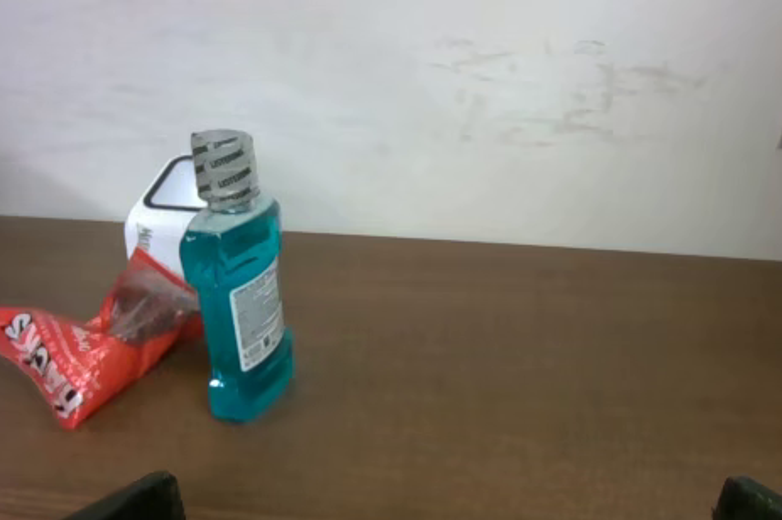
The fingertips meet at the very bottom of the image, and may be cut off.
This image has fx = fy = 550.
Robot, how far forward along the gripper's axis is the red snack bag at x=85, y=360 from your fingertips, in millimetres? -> 222 mm
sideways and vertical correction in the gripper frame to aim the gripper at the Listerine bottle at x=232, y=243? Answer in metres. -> left by 0.118 m, then down by 0.024 m
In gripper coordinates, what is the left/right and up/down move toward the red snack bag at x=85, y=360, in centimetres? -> left by 22.8 cm, then down by 10.4 cm
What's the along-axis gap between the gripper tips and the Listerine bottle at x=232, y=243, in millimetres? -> 212 mm
